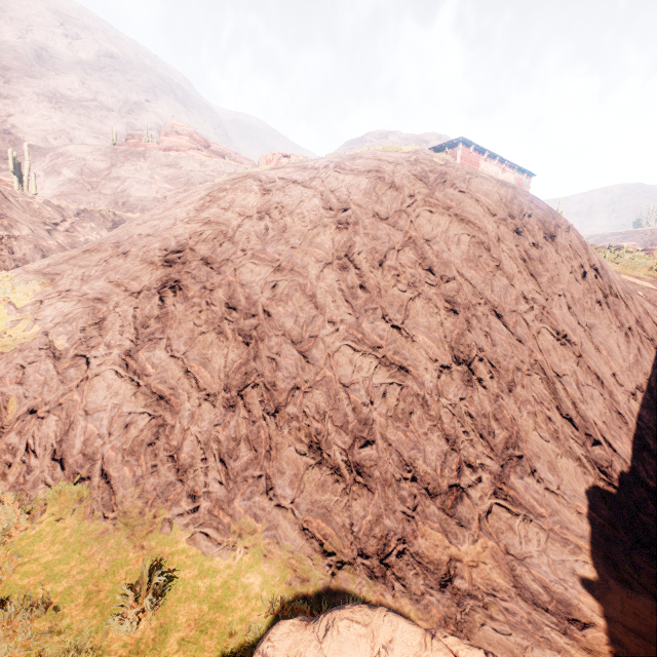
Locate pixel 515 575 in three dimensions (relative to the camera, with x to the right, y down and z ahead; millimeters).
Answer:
(2408, 3174, 4223)

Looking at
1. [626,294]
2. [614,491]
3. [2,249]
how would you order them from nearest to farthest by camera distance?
1. [614,491]
2. [626,294]
3. [2,249]

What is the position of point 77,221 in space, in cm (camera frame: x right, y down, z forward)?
(-2098, -897, 2745)

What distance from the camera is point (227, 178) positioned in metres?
12.9

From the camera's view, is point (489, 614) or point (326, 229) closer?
point (489, 614)

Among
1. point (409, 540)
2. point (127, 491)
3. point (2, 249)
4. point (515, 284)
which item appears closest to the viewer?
point (409, 540)

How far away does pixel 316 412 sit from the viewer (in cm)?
560

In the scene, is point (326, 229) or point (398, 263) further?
point (326, 229)

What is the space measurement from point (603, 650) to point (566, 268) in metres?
7.02

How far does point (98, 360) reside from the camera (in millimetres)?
6027

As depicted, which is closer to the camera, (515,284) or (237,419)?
(237,419)

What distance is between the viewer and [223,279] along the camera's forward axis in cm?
762

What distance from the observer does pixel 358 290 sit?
725 cm

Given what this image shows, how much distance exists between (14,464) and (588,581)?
818 cm

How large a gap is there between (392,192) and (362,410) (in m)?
6.16

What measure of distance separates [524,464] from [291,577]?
403cm

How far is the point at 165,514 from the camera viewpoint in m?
4.52

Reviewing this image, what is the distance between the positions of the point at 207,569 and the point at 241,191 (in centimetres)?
981

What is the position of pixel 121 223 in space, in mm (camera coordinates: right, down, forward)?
(-20445, -10400, 32469)

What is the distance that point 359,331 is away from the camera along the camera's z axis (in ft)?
21.7

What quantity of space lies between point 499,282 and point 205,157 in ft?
176

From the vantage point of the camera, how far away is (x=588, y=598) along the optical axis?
404 centimetres

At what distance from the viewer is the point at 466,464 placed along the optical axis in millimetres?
5277
